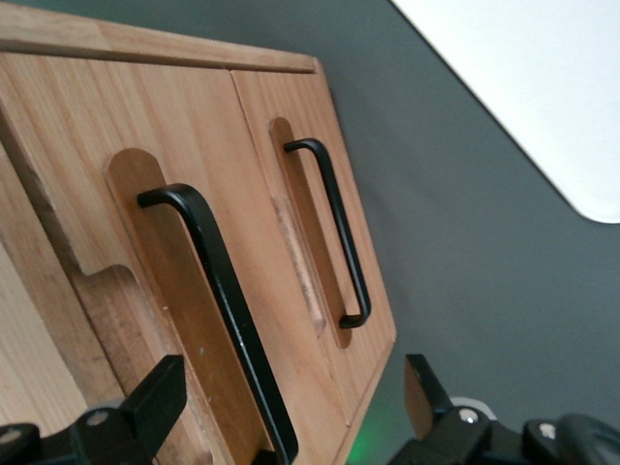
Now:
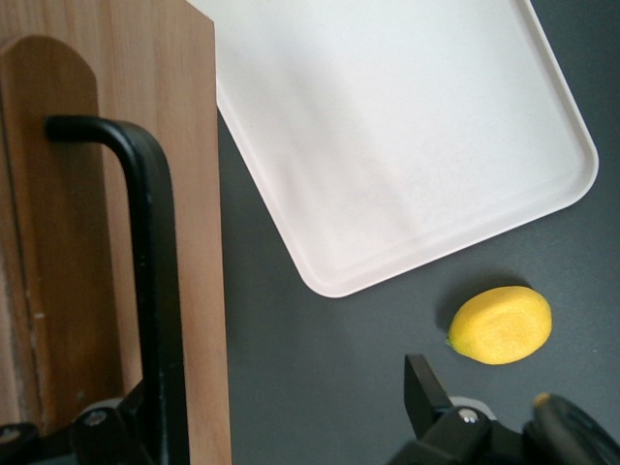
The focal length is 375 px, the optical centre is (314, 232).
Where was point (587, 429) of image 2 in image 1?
on the gripper
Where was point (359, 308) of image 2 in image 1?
out of view
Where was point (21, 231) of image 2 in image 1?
moved
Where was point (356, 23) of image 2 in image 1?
out of view
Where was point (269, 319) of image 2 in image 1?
[533, 263]
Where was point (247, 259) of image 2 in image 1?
[496, 206]
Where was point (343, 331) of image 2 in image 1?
out of view
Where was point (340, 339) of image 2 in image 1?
out of view
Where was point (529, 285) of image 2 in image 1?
out of view
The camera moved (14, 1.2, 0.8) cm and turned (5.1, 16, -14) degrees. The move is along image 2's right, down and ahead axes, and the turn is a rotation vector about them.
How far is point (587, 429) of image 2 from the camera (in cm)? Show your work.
In image 1: it moves with the camera, so can't triangulate
Depth by eye ~ 9.0 cm
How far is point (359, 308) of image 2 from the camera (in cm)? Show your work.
In image 1: out of view, so can't triangulate
Depth by eye ~ 37.3 cm
